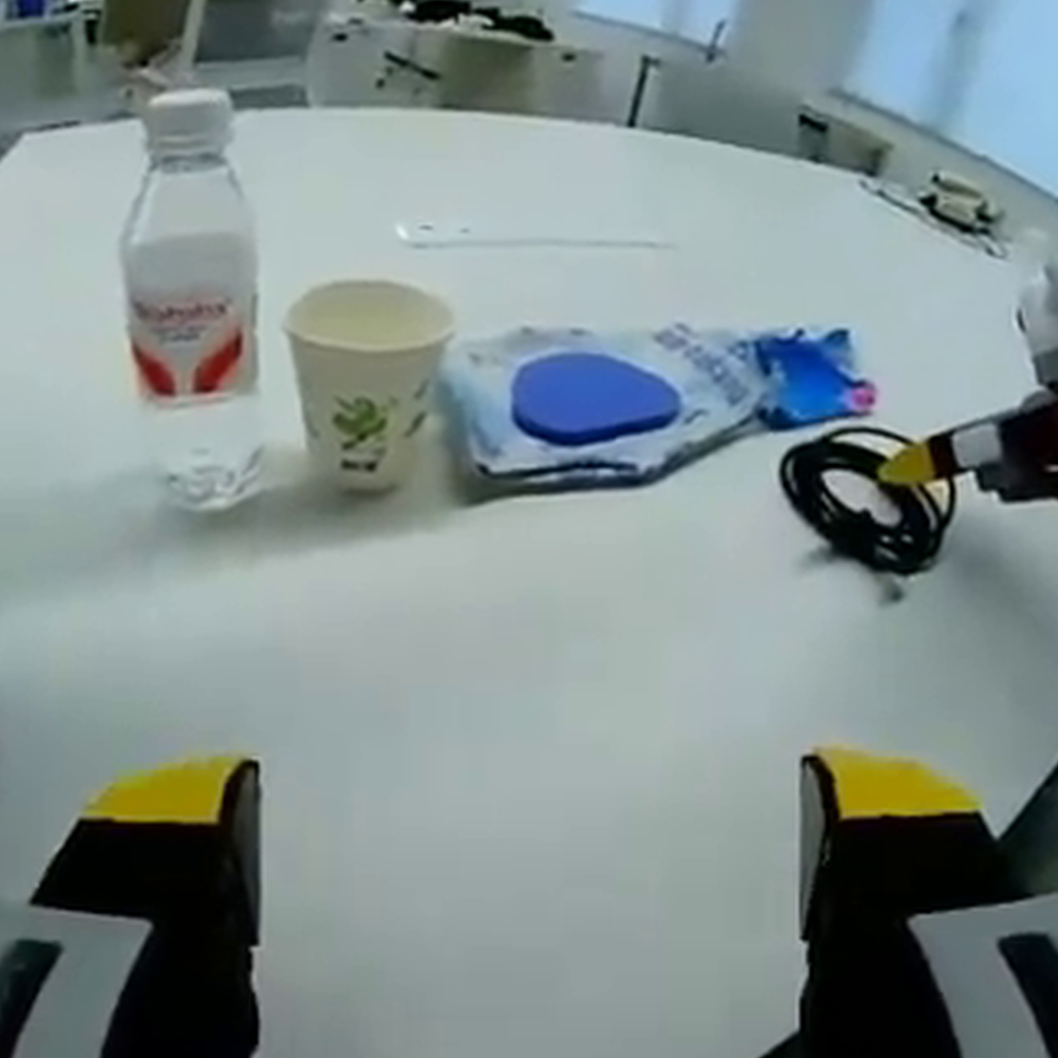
**Dragging both straight at the camera, does the blue disc reach it before the paper cup?
[A] yes
[B] no**
B

**The arm must reach the blue packet at (804, 371), starting from the paper cup; which direction across the image is that, right or left?
[A] right
[B] left**
A

**In a left-right flipped copy of this picture, which side would the blue packet at (804, 371) be on relative to the paper cup, right or left?
[A] left
[B] right**
A

**Moving straight at a fixed speed, which of the paper cup or the blue packet at (804, 371) would take the camera fewer seconds to touch?
[A] the blue packet
[B] the paper cup**
B

